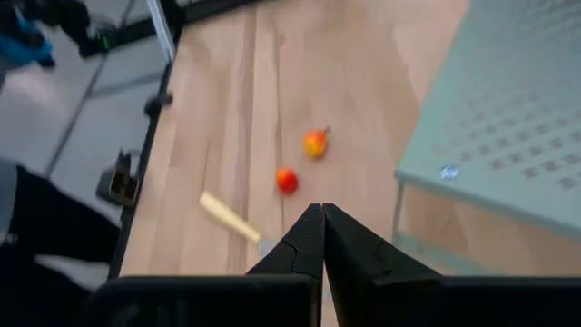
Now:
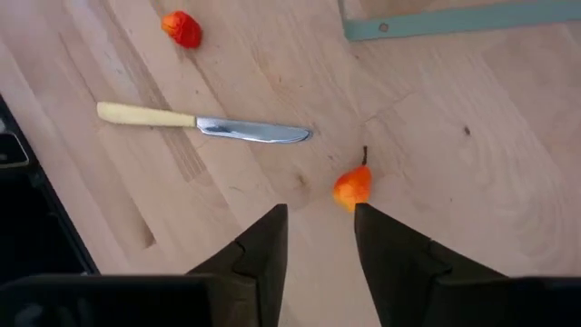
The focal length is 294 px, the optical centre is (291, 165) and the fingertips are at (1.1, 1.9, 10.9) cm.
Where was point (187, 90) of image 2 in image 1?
[266, 216]
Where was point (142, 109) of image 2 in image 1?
[228, 210]
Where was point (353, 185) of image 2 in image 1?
out of view
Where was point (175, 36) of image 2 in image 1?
[279, 183]
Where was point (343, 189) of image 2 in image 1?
out of view
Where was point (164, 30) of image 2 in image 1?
[276, 176]
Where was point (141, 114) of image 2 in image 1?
[225, 213]
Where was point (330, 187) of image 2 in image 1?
out of view
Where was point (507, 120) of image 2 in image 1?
out of view
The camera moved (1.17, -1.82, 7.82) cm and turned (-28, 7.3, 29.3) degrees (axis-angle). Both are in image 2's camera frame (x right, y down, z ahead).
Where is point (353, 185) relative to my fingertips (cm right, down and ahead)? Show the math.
Same point in image 1: out of view, so can't triangulate
Estimated depth: about 21.3 cm
Right of the camera = (x - centre x) * depth / focal length = (353 - 291) * 21.3 / 294 = 4.5 cm
Down from the camera = (y - centre y) * depth / focal length = (185 - 165) * 21.3 / 294 = 1.4 cm
Offset = (right, down, depth) - fingertips = (4.5, 1.4, 21.3) - (1.1, 1.9, 10.9) = (3.4, -0.5, 10.4) cm
If I closed now, would that point be between the fingertips? no
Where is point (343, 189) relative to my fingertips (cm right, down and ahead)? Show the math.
Same point in image 1: out of view, so can't triangulate
Estimated depth: about 21.5 cm
Right of the camera = (x - centre x) * depth / focal length = (343 - 291) * 21.5 / 294 = 3.8 cm
Down from the camera = (y - centre y) * depth / focal length = (189 - 165) * 21.5 / 294 = 1.8 cm
Offset = (right, down, depth) - fingertips = (3.8, 1.8, 21.5) - (1.1, 1.9, 10.9) = (2.7, -0.1, 10.6) cm
If I closed now, would that point be between the fingertips? no
